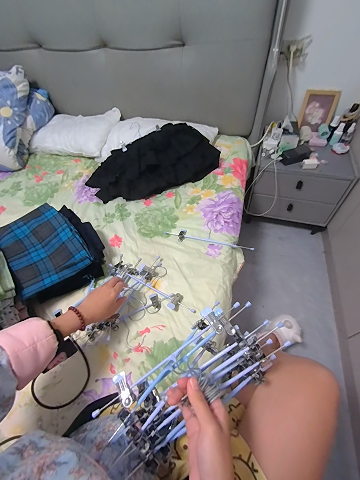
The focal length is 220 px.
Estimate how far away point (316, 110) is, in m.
1.10
